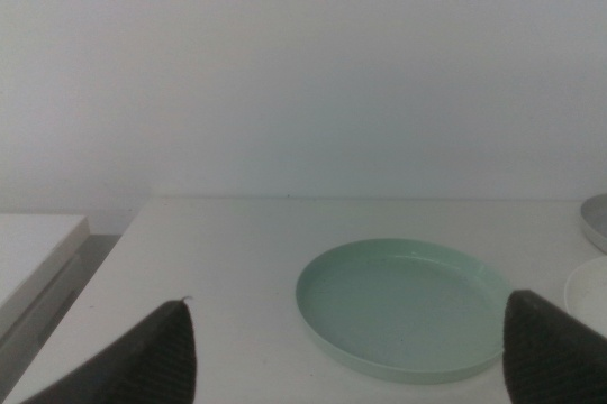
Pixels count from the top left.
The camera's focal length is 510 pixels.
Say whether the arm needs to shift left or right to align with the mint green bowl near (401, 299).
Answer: right
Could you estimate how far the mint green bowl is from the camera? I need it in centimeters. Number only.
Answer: 44.8
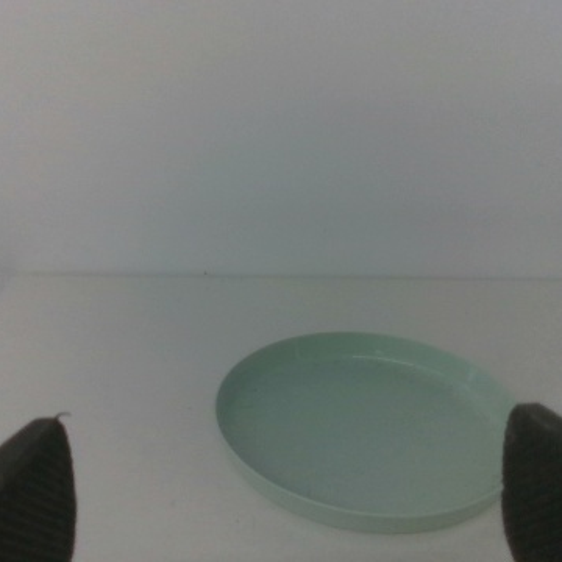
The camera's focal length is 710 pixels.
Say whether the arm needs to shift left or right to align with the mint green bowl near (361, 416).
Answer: right
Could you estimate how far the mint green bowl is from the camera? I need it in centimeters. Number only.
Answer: 45.0
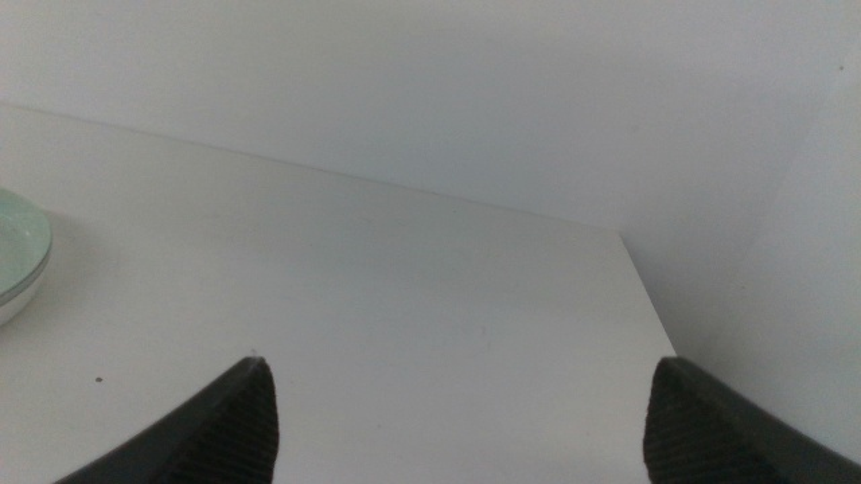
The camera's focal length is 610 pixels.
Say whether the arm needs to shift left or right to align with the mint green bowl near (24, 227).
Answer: left
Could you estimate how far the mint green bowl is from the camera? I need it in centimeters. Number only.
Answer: 40.6
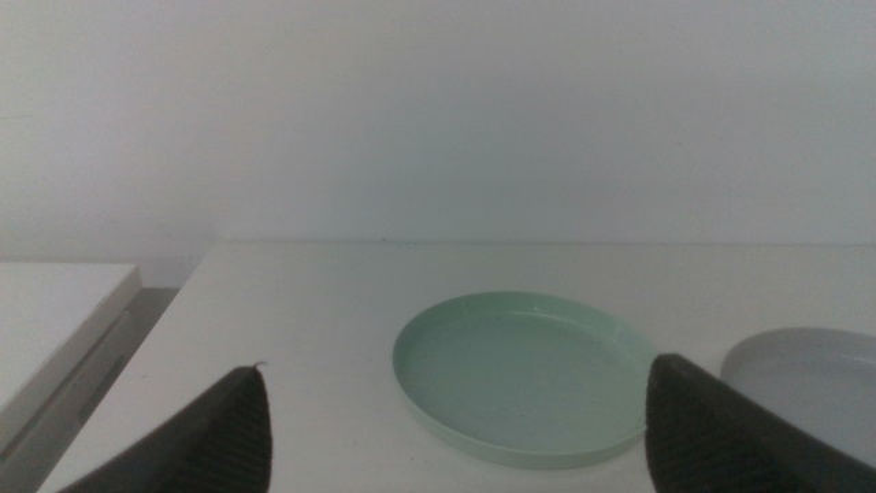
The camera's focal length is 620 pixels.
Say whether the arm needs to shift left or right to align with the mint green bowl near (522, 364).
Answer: right
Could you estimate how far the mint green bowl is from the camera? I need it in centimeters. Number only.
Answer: 44.9
